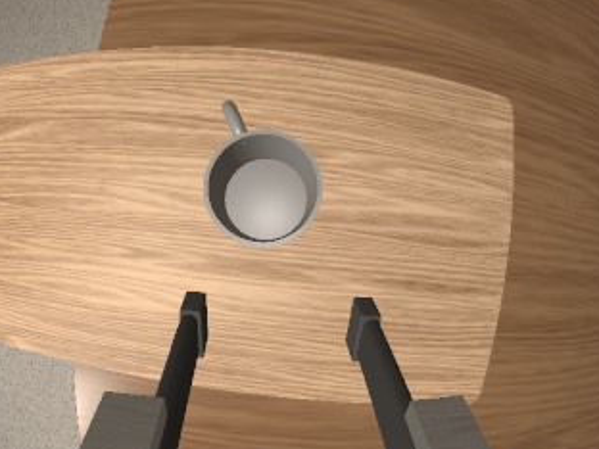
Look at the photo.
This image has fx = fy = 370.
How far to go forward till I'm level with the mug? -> 16.9cm
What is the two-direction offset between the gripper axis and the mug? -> 0.7cm to the left, then 1.5cm up
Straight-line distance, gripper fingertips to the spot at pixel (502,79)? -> 34.1cm
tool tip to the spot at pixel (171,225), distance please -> 18.5cm
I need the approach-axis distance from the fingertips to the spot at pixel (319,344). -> 12.3cm
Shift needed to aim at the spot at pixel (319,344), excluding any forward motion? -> 4.3cm to the right, then 11.1cm down
